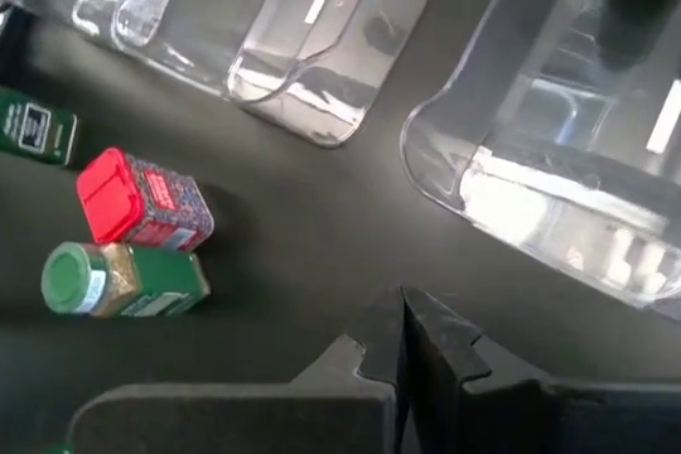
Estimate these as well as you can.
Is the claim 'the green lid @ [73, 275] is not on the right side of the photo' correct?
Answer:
yes
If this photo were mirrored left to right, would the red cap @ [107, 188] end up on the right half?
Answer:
yes
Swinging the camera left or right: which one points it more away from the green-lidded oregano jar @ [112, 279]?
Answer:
right
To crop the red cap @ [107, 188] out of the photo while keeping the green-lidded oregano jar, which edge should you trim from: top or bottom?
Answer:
top
